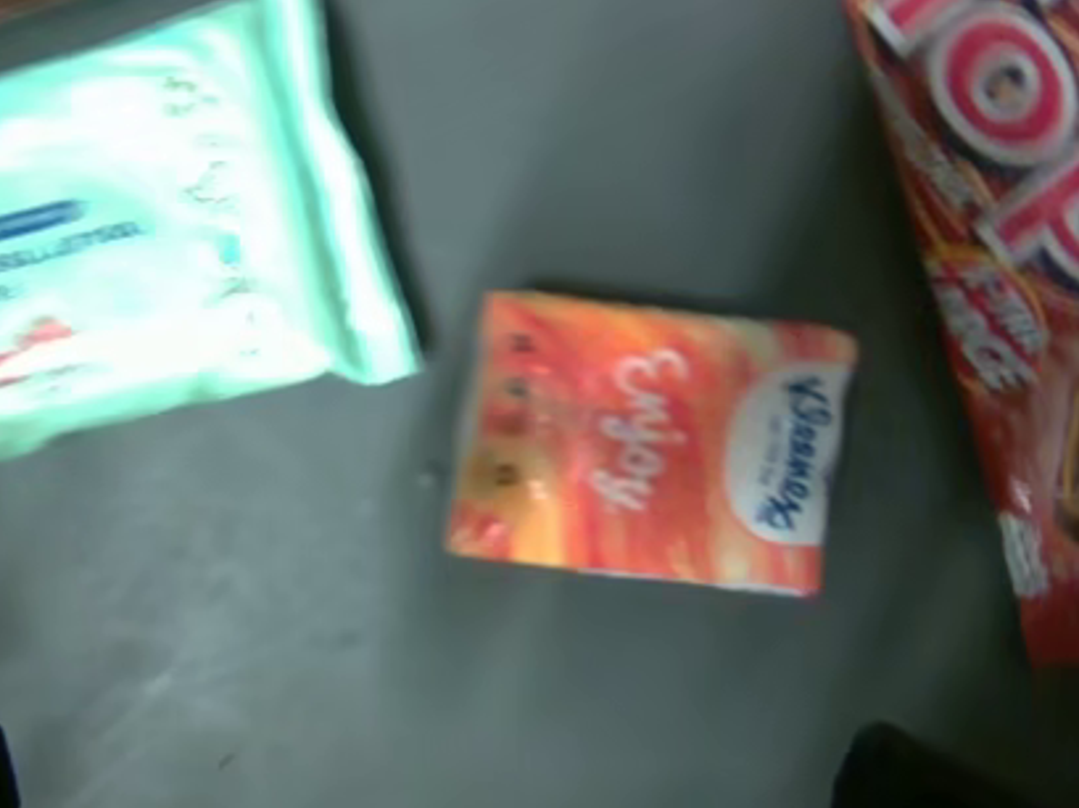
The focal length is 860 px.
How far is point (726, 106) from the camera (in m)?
0.187
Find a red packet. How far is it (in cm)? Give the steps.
Location: (658, 415)
Edges: (472, 422), (833, 463)
Size in the image = √((833 - 472)² + (463 - 422)²) = 363 px
Actual size ≈ 7.0 cm
Depth = focal length × actual size / size in the image = 860 × 7.0 / 363 = 16.6 cm
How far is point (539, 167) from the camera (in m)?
0.189
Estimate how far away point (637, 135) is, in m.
0.188
